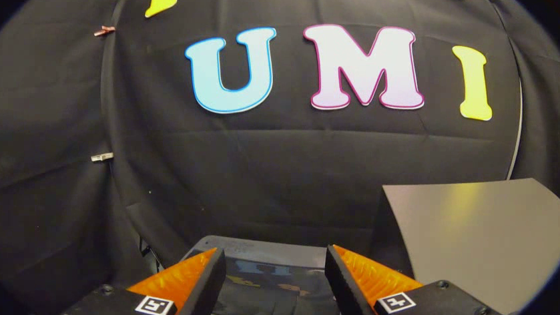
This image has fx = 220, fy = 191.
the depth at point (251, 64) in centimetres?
60.8 centimeters

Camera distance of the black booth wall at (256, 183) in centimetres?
71.0 centimeters

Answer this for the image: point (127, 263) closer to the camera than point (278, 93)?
Nope

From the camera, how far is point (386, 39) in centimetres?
49.7 centimeters

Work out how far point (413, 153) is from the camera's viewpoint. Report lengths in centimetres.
57.5 centimeters

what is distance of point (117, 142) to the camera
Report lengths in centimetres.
75.0 centimeters

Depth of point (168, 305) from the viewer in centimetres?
6.0 centimeters

